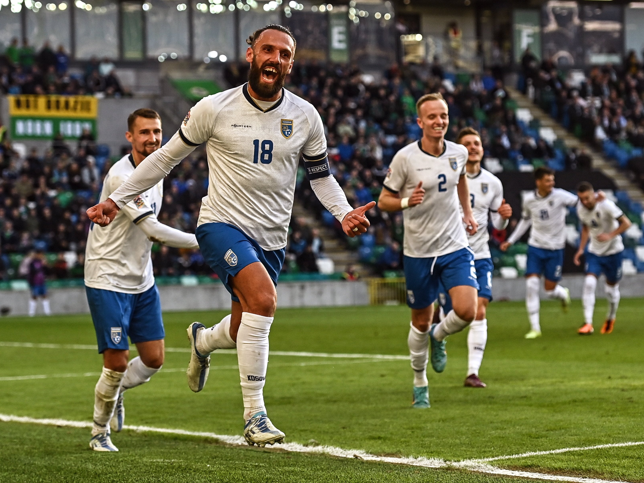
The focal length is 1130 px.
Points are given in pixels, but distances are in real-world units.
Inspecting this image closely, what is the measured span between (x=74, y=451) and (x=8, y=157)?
1072 inches

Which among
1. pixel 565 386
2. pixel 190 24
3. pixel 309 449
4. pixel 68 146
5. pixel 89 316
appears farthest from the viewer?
pixel 190 24

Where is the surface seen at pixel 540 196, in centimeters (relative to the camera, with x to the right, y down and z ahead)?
(337, -70, 1751)

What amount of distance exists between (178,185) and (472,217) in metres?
24.0

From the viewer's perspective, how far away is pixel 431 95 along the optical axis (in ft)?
33.4

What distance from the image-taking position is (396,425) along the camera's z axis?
876 centimetres

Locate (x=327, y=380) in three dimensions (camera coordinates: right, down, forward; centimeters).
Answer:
(6, 154, 1250)

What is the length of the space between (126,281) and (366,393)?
356 cm

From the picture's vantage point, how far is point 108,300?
27.0 feet

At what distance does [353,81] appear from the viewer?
4226cm

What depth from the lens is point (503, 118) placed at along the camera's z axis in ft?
140

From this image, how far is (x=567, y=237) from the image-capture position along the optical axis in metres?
35.2

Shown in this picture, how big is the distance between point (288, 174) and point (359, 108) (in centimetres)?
3420

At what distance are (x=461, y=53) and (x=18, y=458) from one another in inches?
1713

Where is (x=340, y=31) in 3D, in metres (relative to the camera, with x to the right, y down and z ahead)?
(0.80, -8.92, 48.10)

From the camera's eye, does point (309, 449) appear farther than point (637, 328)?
No

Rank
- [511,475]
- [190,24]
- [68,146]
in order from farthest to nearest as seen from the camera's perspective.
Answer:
1. [190,24]
2. [68,146]
3. [511,475]

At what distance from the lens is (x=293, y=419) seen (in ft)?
30.7

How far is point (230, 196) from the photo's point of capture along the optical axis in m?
7.12

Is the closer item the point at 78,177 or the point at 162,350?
the point at 162,350

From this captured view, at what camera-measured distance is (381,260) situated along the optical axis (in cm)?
3349

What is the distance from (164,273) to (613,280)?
15.9 m

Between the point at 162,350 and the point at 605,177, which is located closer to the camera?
the point at 162,350
